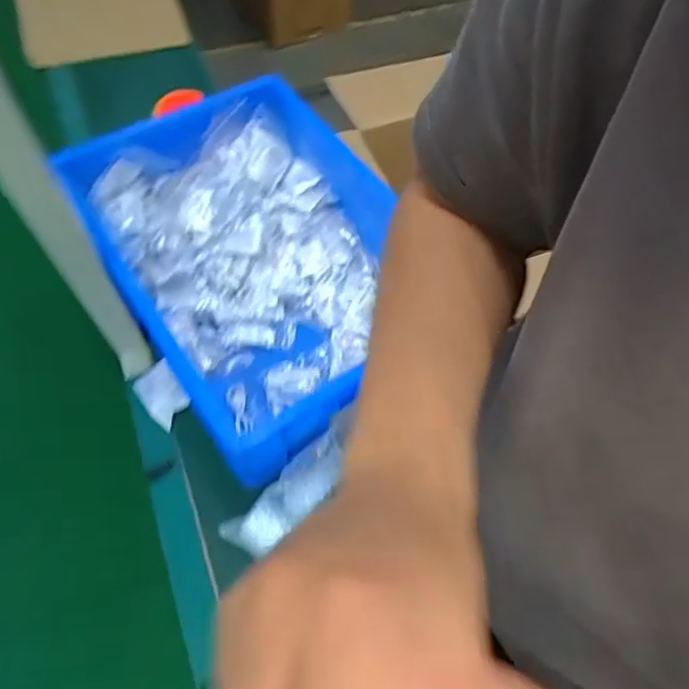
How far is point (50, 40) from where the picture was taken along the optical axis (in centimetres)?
153.9

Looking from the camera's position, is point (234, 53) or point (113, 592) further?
point (234, 53)

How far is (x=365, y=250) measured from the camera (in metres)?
0.789

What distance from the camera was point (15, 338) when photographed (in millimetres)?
757

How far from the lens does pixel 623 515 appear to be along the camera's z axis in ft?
0.868

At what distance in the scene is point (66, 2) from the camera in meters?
1.403

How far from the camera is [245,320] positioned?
76.4 cm

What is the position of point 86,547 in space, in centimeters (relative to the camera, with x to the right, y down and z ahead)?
(-29.6, 23.2, 61.3)

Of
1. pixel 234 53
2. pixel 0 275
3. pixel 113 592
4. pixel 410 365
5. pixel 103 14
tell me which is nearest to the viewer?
pixel 410 365

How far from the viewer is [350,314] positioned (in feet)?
2.448

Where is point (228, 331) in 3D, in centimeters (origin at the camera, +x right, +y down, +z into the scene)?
(-16.3, -1.8, 75.6)

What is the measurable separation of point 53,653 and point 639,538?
556 mm

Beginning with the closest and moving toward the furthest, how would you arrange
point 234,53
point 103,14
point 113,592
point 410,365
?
point 410,365 < point 113,592 < point 103,14 < point 234,53

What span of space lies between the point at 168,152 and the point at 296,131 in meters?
0.196

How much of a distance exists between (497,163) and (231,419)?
1.688 ft

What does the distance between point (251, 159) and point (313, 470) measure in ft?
1.482

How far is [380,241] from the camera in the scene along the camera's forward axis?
2.506 ft

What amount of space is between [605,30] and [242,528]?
1.857 ft

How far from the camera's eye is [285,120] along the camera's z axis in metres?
0.825

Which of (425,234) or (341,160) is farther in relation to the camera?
(341,160)

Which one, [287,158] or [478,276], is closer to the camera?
[478,276]

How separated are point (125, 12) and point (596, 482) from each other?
1765 millimetres

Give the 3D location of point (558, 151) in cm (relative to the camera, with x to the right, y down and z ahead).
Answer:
(8.6, -7.8, 21.6)
